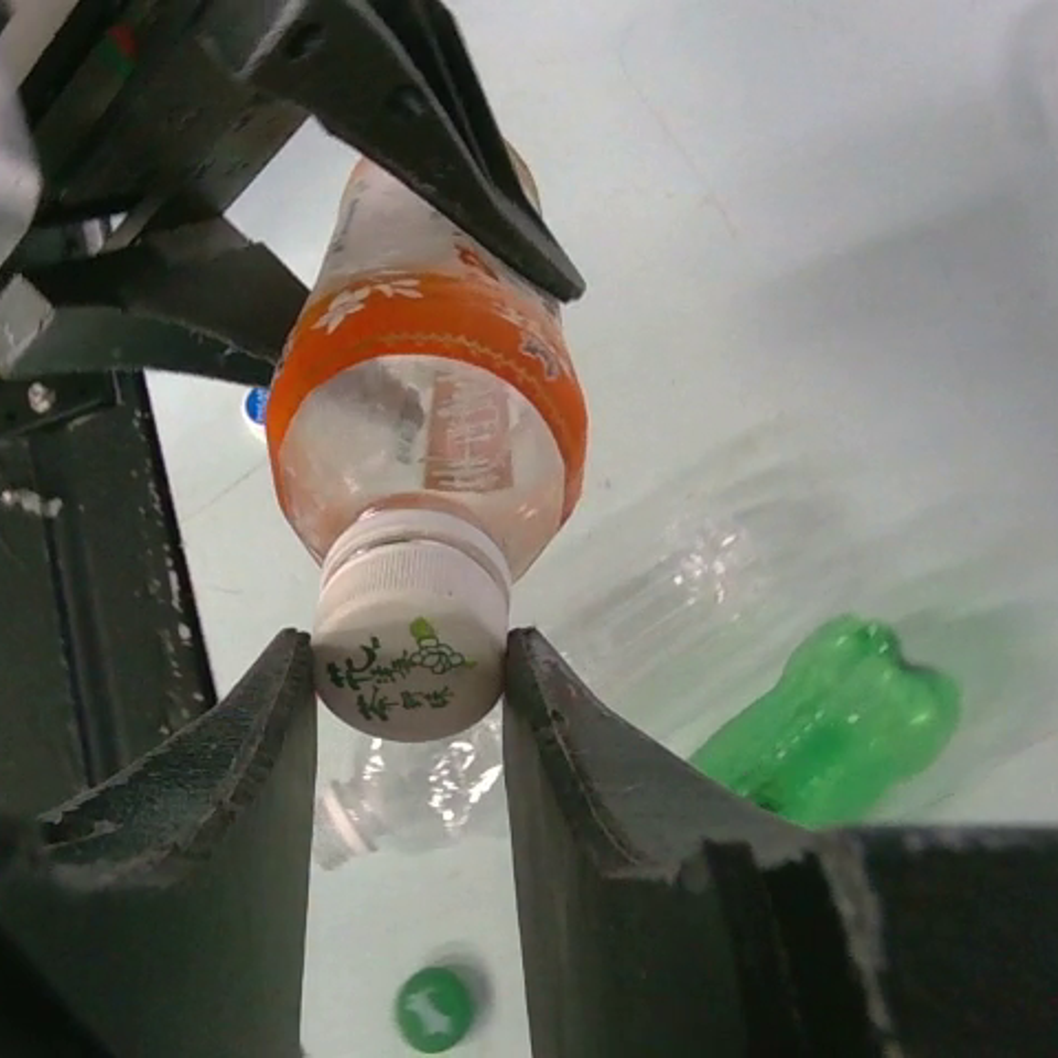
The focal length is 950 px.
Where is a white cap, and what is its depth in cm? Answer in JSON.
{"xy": [417, 578], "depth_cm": 13.1}
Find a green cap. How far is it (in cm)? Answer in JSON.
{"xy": [437, 997], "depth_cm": 36.8}
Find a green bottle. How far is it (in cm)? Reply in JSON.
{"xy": [845, 728], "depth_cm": 33.8}
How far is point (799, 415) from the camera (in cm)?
43.6
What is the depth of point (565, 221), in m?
0.49
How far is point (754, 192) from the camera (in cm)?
48.0
